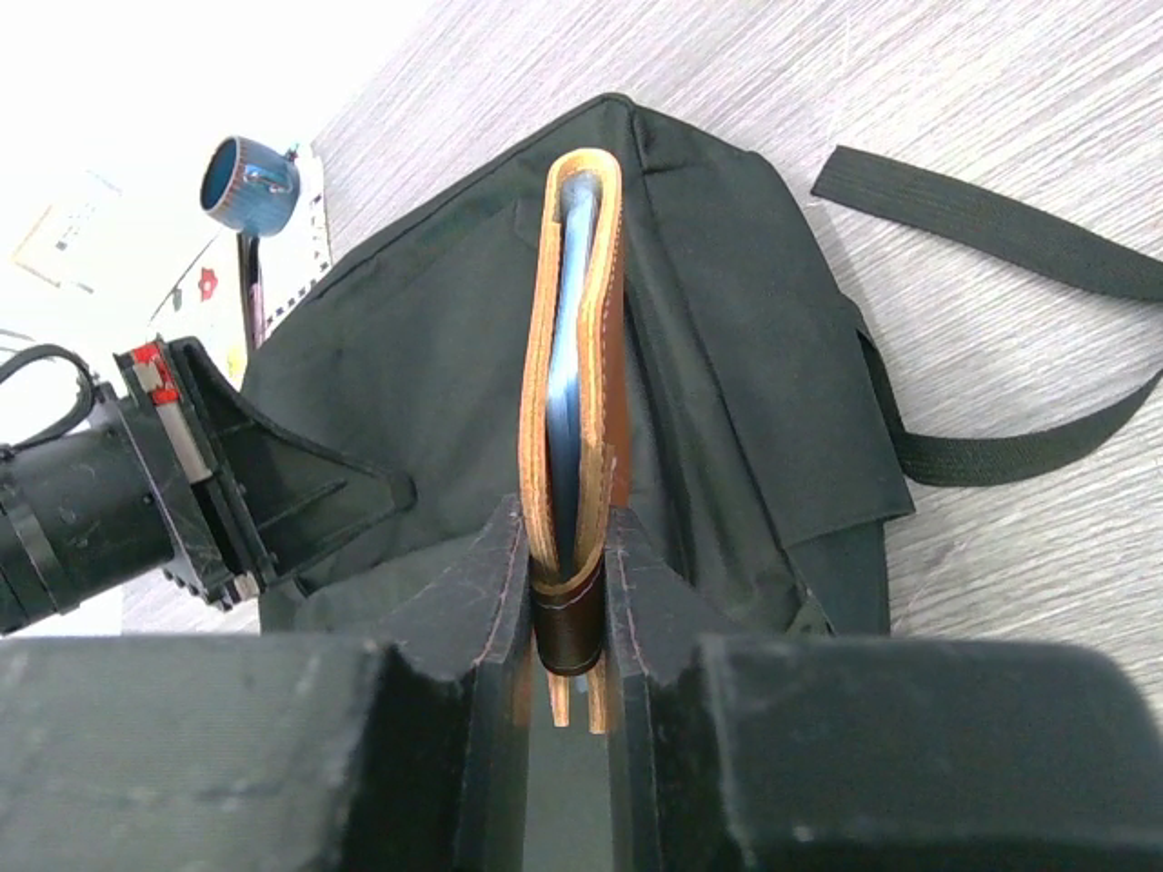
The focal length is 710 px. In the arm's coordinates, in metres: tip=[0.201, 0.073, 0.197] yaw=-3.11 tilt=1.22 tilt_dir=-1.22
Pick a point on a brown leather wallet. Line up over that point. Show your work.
Brown leather wallet: pixel (567, 591)
Spot straight below the gripper: (813, 553)
Offset right in the image ≈ 0.020 m (measured in the arm's xy plane; from this camera angle, the point appears left of the landing spot)
Offset up in the image ≈ -0.015 m
Image right, in the arm's axes = (cos(yaw), sin(yaw)) = (cos(-3.11), sin(-3.11)) = (-1.000, -0.032)
Image up, in the arm's axes = (-sin(yaw), cos(yaw)) = (0.032, -1.000)
Move = offset right × image right + offset up × image up = 0.020 × (-1.000, -0.032) + (-0.015) × (0.032, -1.000) = (-0.020, 0.014) m
New position = tip + move = (0.201, 0.073) + (-0.020, 0.014) = (0.181, 0.087) m
Distance to move = √((-0.020)² + 0.014²) = 0.024 m
Lined up already (within 0.02 m)? 0.024 ≥ 0.02, so no
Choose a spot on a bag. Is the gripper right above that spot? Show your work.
Bag: pixel (773, 444)
Spot straight below the gripper: (813, 553)
Offset right in the image ≈ -0.014 m
Offset up in the image ≈ 0.040 m
Image right, in the arm's axes = (cos(yaw), sin(yaw)) = (cos(-3.11), sin(-3.11)) = (-1.000, -0.032)
Image up, in the arm's axes = (-sin(yaw), cos(yaw)) = (0.032, -1.000)
Move = offset right × image right + offset up × image up = -0.014 × (-1.000, -0.032) + 0.040 × (0.032, -1.000) = (0.015, -0.040) m
New position = tip + move = (0.201, 0.073) + (0.015, -0.040) = (0.216, 0.033) m
Distance to move = √(0.015² + (-0.040)²) = 0.043 m
Lined up (within 0.02 m)? 0.043 ≥ 0.02, so no
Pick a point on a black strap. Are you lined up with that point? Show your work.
Black strap: pixel (898, 191)
Spot straight below the gripper: (813, 553)
Offset right in the image ≈ 0.024 m
Offset up in the image ≈ 0.158 m
Image right, in the arm's axes = (cos(yaw), sin(yaw)) = (cos(-3.11), sin(-3.11)) = (-1.000, -0.032)
Image up, in the arm's axes = (-sin(yaw), cos(yaw)) = (0.032, -1.000)
Move = offset right × image right + offset up × image up = 0.024 × (-1.000, -0.032) + 0.158 × (0.032, -1.000) = (-0.019, -0.159) m
New position = tip + move = (0.201, 0.073) + (-0.019, -0.159) = (0.182, -0.086) m
Distance to move = √((-0.019)² + (-0.159)²) = 0.160 m
Lined up (within 0.02 m)? 0.160 ≥ 0.02, so no
